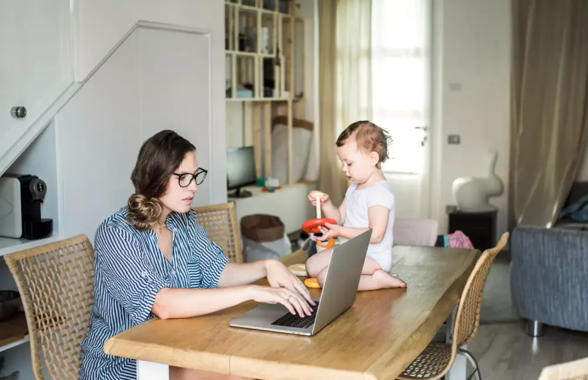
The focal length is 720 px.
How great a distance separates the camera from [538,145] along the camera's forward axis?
624 cm

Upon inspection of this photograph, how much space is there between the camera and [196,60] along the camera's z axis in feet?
12.6

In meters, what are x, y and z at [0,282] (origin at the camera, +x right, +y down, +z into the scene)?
(-1.26, 0.40, 3.10)

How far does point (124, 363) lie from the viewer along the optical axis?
2092 mm

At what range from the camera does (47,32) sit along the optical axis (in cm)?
289

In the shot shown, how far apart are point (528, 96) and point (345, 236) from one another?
446cm

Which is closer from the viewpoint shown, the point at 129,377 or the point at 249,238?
the point at 129,377

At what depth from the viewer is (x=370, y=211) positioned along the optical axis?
2398mm

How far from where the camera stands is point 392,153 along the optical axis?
273 inches

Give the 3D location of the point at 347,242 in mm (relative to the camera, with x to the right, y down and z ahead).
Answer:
(136, 132, 1811)

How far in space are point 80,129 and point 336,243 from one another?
1.26 m

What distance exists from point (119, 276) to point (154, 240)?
181mm

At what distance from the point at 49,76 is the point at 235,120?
3.56 metres

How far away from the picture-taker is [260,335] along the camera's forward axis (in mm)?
1815

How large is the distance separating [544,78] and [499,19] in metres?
0.73

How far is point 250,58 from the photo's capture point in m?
6.39

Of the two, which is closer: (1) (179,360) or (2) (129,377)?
(1) (179,360)

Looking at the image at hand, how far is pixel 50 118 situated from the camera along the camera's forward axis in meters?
2.94

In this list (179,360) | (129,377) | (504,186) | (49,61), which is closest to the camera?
(179,360)

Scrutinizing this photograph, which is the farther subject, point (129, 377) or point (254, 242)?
point (254, 242)

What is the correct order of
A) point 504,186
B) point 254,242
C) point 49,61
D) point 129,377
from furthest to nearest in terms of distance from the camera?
point 504,186 > point 254,242 > point 49,61 > point 129,377

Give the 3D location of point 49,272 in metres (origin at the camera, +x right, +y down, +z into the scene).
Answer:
(-0.81, 0.28, 2.39)

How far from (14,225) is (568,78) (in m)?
4.82
